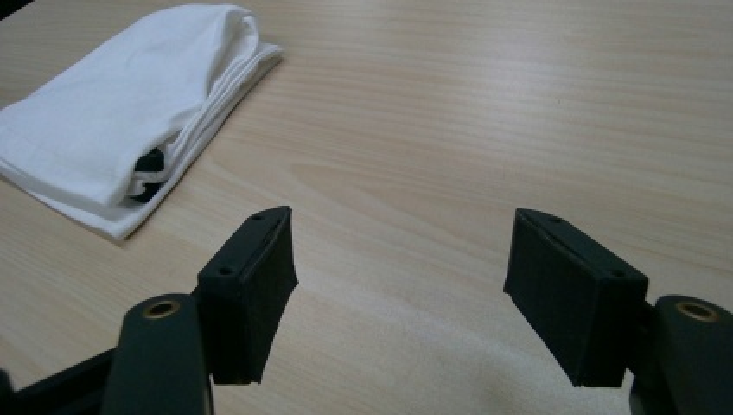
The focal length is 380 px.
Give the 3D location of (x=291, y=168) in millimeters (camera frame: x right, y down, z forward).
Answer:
(-44, -23, 221)

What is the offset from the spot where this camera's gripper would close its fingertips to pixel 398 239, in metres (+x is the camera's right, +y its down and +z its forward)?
(0.007, 0.009, 0.067)

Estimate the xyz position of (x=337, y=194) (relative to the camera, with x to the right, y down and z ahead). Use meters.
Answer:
(-0.015, -0.007, 0.202)

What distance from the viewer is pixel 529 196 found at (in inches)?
7.07

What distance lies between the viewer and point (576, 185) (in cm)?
17.8

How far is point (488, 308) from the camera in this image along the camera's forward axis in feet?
0.50

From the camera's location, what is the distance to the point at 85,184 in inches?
8.57

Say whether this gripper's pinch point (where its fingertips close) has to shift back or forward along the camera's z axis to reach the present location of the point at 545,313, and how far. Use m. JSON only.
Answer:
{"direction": "back", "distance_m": 0.028}

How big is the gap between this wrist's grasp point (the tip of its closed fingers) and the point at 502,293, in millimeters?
70

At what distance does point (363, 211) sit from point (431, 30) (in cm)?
16.9

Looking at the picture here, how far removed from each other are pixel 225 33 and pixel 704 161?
290mm

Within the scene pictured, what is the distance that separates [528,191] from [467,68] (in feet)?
0.35

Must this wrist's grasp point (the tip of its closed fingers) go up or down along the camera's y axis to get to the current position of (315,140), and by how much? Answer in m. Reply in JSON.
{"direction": "up", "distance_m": 0.047}

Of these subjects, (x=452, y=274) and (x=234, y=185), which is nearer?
(x=452, y=274)

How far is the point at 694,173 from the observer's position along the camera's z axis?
171 millimetres

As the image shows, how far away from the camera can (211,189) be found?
0.730 ft

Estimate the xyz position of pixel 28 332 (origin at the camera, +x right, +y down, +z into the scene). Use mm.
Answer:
(-169, 63, 187)

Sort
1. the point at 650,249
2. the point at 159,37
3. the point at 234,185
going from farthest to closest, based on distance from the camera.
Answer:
the point at 159,37, the point at 234,185, the point at 650,249

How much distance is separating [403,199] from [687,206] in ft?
0.41

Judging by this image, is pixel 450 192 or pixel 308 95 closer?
pixel 450 192

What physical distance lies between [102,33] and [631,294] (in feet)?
1.65

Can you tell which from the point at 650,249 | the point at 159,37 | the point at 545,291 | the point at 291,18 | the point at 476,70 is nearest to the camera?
the point at 545,291

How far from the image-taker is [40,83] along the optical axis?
35.1 cm

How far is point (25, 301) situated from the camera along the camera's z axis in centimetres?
19.8

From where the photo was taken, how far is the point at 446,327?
0.495ft

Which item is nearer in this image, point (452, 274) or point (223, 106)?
point (452, 274)
